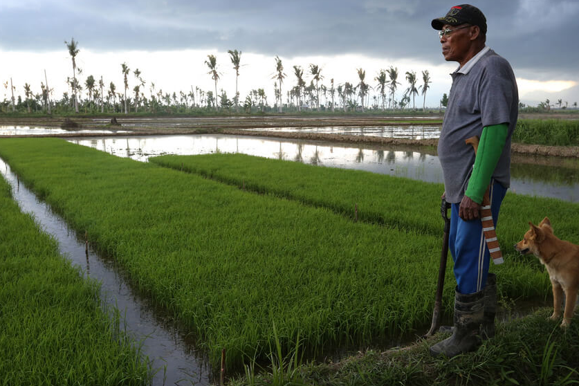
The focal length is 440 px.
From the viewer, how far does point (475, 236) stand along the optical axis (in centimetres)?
189

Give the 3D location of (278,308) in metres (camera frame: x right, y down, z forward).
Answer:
(-0.07, 0.75, 2.86)

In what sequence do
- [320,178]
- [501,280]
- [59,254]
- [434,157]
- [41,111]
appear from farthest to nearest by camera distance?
[41,111] > [434,157] > [320,178] > [59,254] > [501,280]

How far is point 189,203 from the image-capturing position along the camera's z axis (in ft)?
20.1

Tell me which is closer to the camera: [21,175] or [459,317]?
[459,317]

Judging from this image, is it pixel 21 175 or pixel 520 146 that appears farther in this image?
pixel 520 146

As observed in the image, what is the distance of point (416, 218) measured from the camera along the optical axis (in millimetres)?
5191

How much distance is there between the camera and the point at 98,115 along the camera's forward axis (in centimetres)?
4577

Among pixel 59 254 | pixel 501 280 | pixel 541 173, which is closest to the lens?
pixel 501 280

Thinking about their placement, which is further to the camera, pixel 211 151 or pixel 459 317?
pixel 211 151

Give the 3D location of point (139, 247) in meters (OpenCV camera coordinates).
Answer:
(-1.43, 0.52, 4.23)

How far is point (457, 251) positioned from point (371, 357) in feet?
2.16

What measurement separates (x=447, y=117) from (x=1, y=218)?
528cm

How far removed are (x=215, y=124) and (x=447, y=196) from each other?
102 feet

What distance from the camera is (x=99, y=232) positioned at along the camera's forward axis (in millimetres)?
4890

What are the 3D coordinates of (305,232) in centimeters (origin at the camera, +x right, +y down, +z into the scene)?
(17, 42, 464)

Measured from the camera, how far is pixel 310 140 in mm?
20340

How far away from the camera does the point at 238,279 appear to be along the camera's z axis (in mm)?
3385

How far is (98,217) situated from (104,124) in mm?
30661

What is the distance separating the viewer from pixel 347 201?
6.22m

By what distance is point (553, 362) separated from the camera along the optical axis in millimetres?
1931

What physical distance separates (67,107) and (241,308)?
213ft

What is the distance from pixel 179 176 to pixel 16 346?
6402 millimetres
